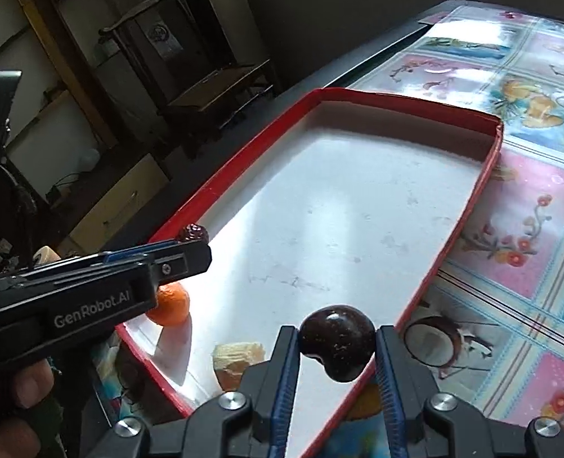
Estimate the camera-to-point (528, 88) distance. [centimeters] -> 28.3 cm
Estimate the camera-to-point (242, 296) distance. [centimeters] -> 23.5 cm
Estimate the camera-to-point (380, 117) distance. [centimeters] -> 30.7 cm
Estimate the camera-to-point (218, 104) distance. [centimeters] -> 130.3 cm
